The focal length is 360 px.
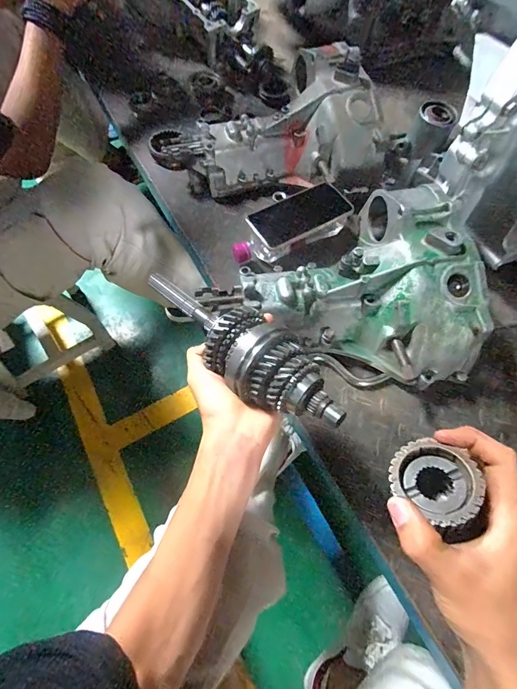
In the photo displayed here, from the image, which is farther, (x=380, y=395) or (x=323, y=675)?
(x=323, y=675)

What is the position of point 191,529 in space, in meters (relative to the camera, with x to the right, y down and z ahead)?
(-0.061, 0.167, 0.329)

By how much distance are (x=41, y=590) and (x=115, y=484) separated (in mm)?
317

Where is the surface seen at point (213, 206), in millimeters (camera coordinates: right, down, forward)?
(-83, -255, 674)

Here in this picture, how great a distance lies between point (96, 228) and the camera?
1.838 feet

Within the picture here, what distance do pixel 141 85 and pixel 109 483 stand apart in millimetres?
1035

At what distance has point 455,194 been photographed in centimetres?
51.2

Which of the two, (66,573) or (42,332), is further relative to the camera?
(42,332)

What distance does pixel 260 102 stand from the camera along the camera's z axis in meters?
0.800

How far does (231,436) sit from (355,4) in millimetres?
938

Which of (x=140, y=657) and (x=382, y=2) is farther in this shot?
(x=382, y=2)

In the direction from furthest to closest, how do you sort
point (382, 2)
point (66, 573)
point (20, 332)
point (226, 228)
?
point (20, 332) > point (66, 573) > point (382, 2) > point (226, 228)

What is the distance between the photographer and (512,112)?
0.422 meters

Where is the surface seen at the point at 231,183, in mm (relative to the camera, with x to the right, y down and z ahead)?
(-49, -293, 663)

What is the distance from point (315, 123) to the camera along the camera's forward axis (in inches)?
24.54

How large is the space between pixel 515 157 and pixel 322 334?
0.324m

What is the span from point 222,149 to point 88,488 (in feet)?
3.359

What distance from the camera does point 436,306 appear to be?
45.0cm

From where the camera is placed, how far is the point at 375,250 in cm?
50.7

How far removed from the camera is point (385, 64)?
83.7 cm

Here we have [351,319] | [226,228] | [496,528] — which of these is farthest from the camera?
[226,228]

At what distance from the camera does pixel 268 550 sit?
1.288 ft

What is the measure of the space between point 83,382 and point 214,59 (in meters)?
0.999
